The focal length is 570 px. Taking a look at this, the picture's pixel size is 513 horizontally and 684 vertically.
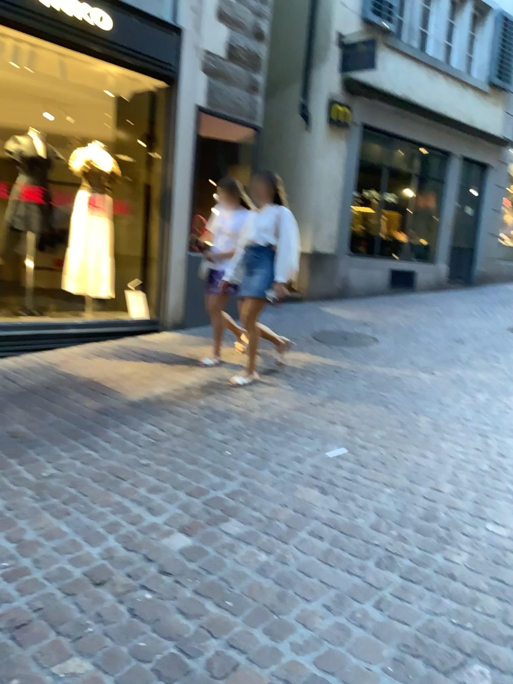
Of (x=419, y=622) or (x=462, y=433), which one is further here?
(x=462, y=433)

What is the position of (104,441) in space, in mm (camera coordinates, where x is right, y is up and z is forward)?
(-823, -578, 3094)

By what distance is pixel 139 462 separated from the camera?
2.84 metres

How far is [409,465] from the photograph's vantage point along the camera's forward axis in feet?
9.36

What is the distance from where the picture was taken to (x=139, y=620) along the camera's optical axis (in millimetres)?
1738

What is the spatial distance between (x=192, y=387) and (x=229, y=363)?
0.69 m

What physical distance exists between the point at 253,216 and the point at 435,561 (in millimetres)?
2899

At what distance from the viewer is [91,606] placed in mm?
1787

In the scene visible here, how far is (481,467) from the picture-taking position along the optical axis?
2828 mm

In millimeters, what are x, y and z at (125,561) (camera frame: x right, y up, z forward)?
(-463, -807, 2027)

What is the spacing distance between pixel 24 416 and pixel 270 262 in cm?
199

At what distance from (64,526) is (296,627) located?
1040 millimetres

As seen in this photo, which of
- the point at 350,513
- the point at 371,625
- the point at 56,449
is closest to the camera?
the point at 371,625

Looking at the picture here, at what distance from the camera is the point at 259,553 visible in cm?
209

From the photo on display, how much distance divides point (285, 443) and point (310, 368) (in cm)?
153

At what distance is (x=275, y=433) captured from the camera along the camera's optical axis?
3244 millimetres

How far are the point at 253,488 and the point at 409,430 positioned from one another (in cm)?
117

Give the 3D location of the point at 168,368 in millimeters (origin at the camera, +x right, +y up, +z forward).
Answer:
(-686, -270, 4480)

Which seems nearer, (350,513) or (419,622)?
(419,622)

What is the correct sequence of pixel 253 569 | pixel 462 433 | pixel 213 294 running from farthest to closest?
1. pixel 213 294
2. pixel 462 433
3. pixel 253 569

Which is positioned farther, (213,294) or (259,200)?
(213,294)

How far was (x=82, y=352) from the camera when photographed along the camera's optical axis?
4.83 m

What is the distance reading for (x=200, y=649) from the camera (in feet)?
5.33
